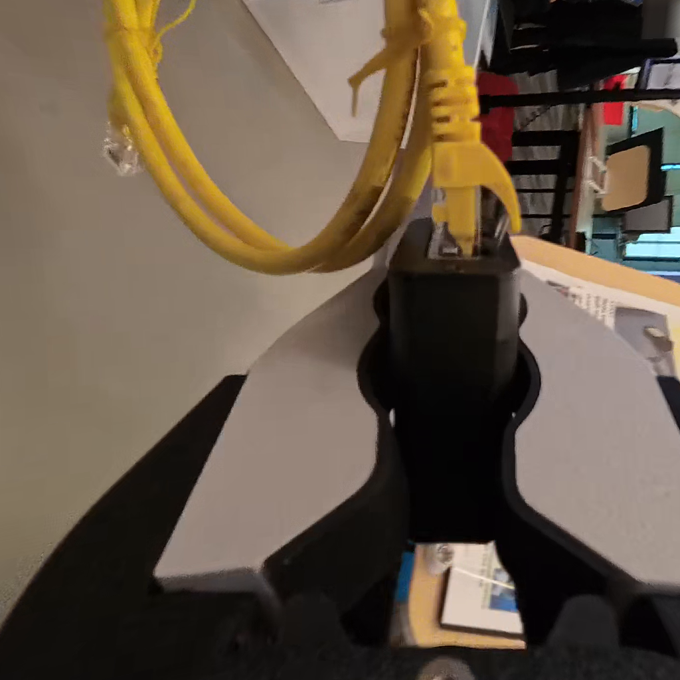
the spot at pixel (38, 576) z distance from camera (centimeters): 7.2
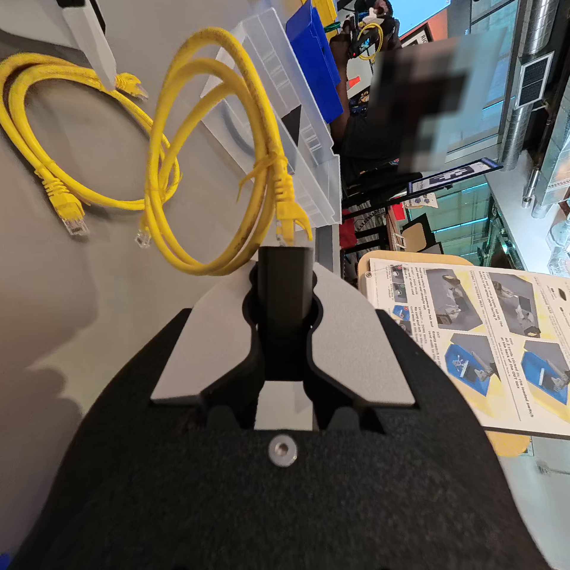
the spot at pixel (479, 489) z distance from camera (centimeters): 4.7
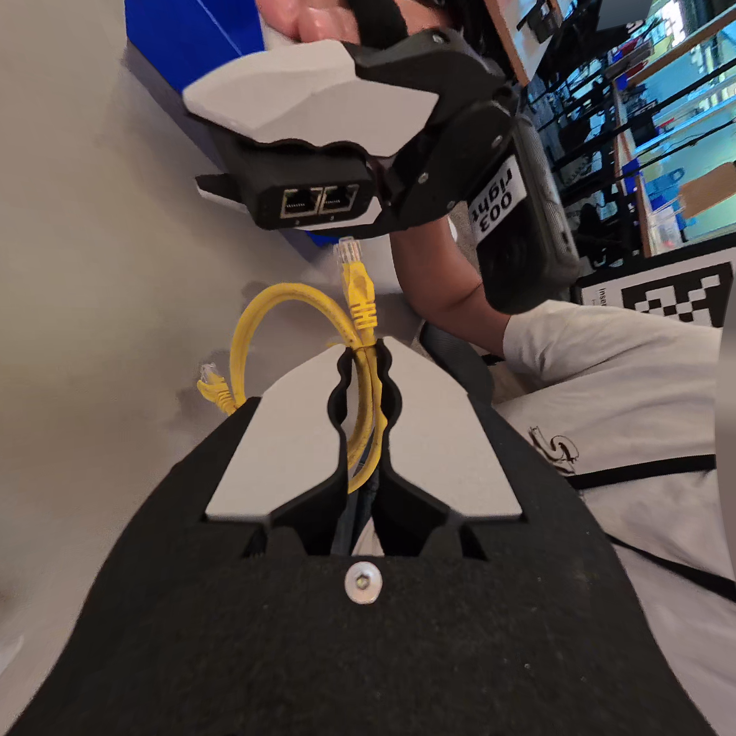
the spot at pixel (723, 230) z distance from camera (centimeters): 319.8
